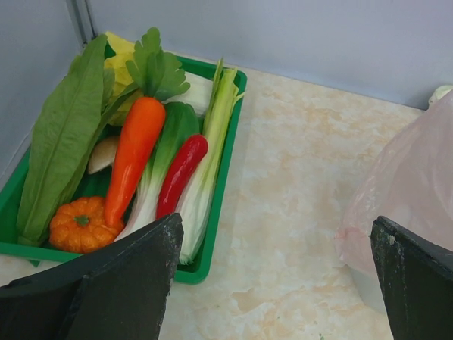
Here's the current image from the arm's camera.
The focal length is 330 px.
<question>If the camera pans steadily, which direction, left or right, makes the carrot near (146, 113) drop out of view soonest?</question>
<answer>Right.</answer>
<question>Would swinging the camera left bring the carrot closer to the middle of the image?</question>
<answer>Yes.</answer>
